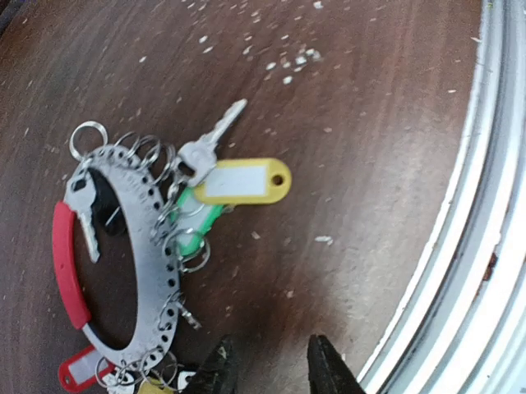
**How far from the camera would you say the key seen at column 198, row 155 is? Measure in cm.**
13.6

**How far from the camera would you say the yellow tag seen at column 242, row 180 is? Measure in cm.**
13.6

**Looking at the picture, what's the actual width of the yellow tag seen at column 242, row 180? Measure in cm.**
2.2

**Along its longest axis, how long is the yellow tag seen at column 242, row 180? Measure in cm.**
4.4

